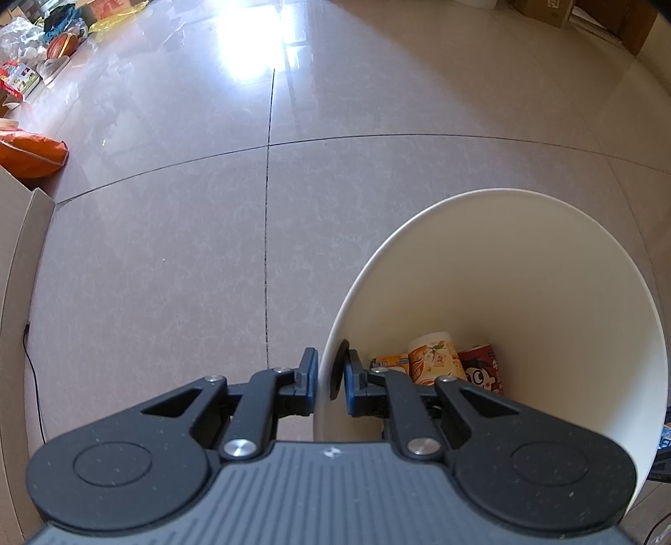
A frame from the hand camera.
Comparing point <305, 147> and point <468, 74>, the more distant object is point <468, 74>.
Comparing point <383, 63> and point <225, 28>, the more distant object is point <225, 28>.
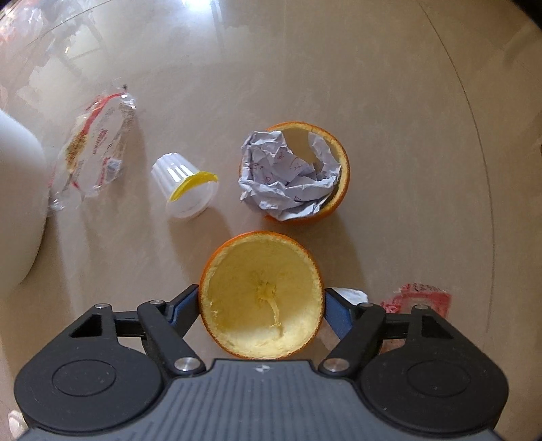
Comparing point <281, 18> and point <81, 260>, the more distant object is point <281, 18>.
Comparing point <411, 183> and point <257, 313>, the more distant object is point <411, 183>.
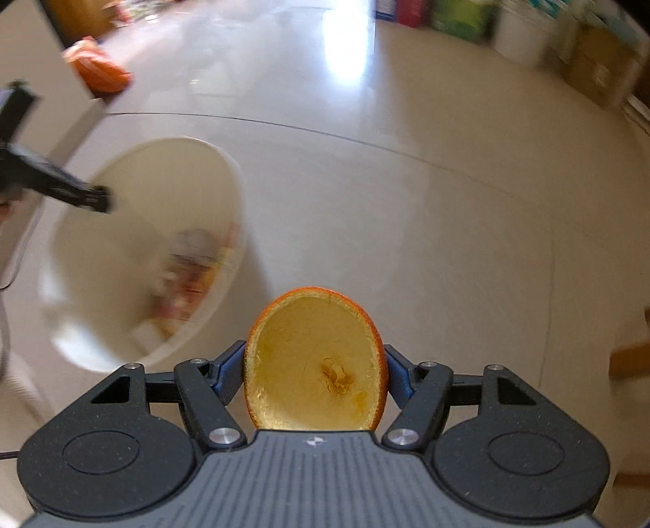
Comparing point <100, 397> and point <200, 31>, the more distant object is point <200, 31>.
Comparing point <342, 162> and point <446, 382>, the more distant object is point <342, 162>.
